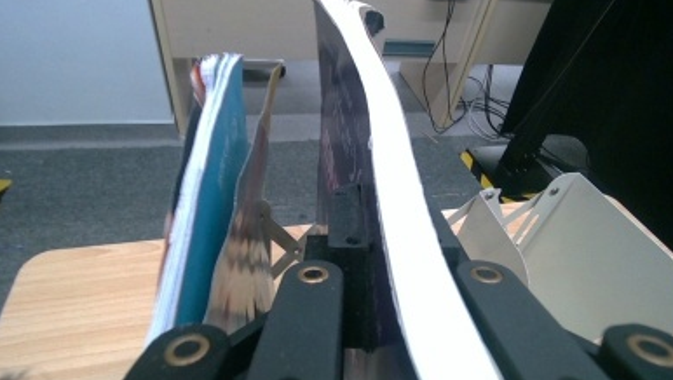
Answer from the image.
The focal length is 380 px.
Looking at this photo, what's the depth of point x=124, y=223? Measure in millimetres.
It's roughly 1219 mm from the lens.

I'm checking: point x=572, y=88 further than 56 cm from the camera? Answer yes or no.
yes

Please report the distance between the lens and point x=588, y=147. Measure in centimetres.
Roughly 149.1 cm from the viewpoint.

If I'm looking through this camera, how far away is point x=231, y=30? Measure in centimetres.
The depth is 131.5 cm.

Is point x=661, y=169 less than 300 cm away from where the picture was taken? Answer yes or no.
yes

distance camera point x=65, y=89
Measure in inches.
It's 52.2 in away.

